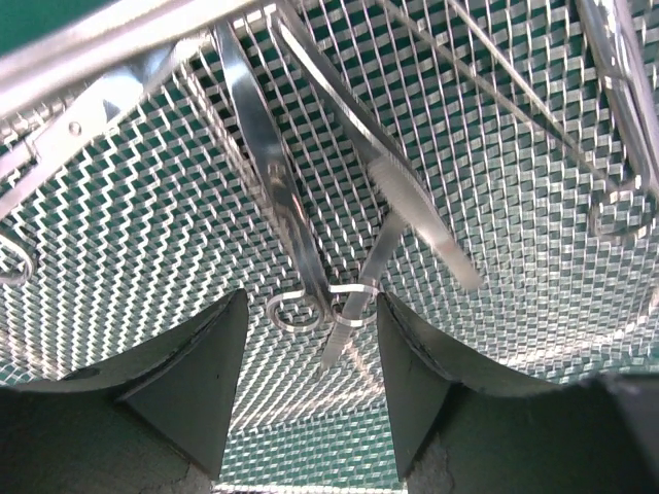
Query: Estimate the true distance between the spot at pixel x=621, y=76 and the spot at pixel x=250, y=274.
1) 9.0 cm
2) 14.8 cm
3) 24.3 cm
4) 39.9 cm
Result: 2) 14.8 cm
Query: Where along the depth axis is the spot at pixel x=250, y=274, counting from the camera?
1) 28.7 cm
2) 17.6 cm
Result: 2) 17.6 cm
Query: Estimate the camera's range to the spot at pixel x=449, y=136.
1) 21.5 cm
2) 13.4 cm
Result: 2) 13.4 cm
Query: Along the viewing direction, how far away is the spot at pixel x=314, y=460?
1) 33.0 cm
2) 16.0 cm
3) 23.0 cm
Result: 1) 33.0 cm
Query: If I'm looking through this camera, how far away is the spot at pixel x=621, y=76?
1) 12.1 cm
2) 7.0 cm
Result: 1) 12.1 cm
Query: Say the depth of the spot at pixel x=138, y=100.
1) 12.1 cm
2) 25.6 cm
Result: 1) 12.1 cm
